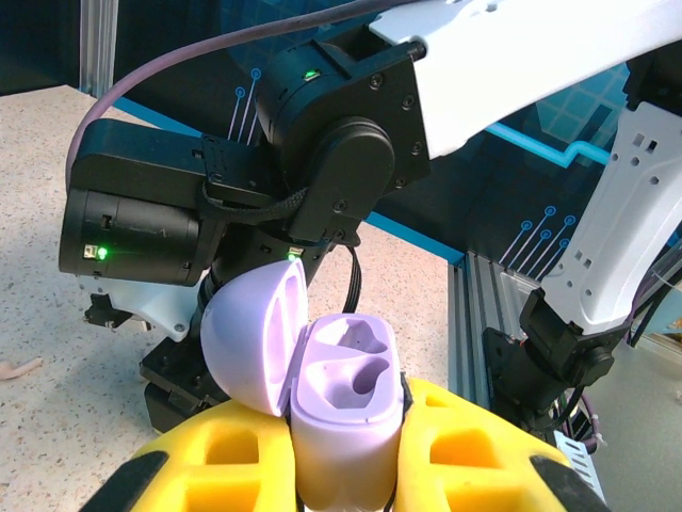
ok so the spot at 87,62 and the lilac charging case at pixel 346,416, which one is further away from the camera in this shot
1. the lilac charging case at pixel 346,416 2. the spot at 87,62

2

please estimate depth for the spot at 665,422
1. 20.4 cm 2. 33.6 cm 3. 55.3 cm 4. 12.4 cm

3

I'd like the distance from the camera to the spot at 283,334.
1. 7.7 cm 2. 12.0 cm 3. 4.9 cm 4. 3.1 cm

1

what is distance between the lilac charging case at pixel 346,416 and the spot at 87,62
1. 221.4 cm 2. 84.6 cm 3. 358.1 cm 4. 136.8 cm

2

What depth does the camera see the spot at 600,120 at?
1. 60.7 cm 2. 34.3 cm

1

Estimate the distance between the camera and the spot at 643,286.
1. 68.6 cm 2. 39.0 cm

1

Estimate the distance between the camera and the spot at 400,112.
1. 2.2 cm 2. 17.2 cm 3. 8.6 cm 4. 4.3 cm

2

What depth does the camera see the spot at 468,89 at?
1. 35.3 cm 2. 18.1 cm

2

